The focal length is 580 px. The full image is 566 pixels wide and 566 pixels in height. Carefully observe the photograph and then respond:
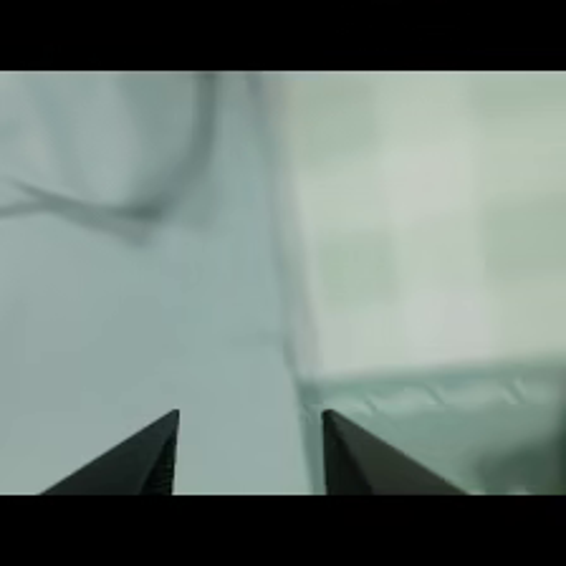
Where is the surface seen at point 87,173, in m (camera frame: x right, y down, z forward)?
(-0.099, -0.088, 0.362)

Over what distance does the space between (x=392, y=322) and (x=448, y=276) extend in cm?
3.6

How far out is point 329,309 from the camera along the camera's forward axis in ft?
1.02

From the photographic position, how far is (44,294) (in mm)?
406

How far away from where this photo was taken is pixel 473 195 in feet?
0.87

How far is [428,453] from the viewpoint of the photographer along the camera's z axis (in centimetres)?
30.5

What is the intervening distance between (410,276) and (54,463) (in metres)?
0.30

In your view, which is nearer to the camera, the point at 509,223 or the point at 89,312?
the point at 509,223

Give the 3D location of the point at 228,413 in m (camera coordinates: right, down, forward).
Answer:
(-0.011, 0.061, 0.358)

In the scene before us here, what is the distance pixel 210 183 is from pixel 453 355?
15.9 cm

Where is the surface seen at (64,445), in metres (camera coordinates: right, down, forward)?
(-0.135, 0.098, 0.433)

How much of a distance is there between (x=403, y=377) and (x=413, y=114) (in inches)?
5.12

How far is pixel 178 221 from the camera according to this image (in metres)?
0.34

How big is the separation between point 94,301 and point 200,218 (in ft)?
0.34

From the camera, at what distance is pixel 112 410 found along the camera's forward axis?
0.40m

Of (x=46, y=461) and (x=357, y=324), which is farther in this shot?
(x=46, y=461)

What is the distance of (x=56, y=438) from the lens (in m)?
0.43

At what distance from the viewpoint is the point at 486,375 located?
11.10 inches

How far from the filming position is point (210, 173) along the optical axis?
12.75 inches

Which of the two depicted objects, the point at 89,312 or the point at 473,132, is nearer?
the point at 473,132

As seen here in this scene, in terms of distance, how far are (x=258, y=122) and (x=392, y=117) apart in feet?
0.23
